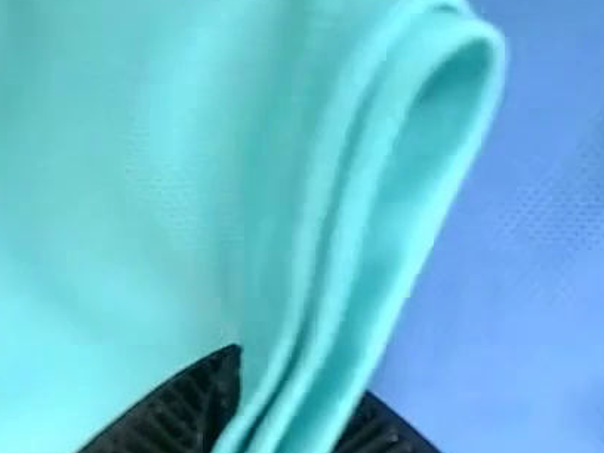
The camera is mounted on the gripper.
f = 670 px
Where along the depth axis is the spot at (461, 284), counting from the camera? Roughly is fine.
16cm
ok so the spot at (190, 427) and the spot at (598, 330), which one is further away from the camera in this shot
the spot at (598, 330)
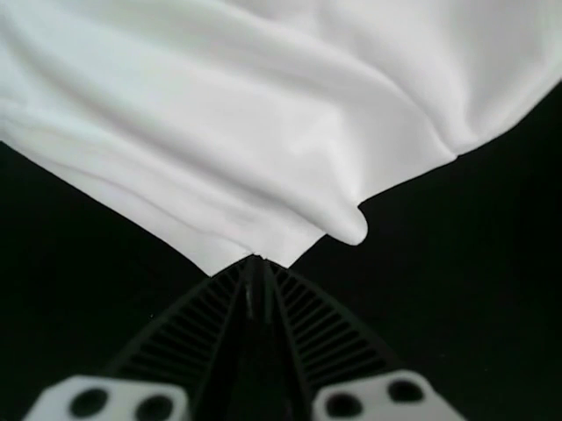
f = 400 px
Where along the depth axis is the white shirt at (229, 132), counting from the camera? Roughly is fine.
13cm
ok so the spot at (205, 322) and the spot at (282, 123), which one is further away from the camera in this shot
the spot at (282, 123)
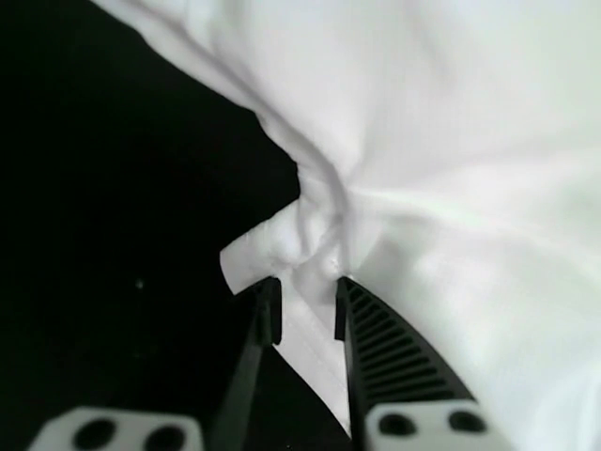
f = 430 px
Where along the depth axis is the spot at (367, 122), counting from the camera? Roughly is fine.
12cm
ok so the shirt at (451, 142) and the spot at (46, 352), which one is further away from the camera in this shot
the spot at (46, 352)
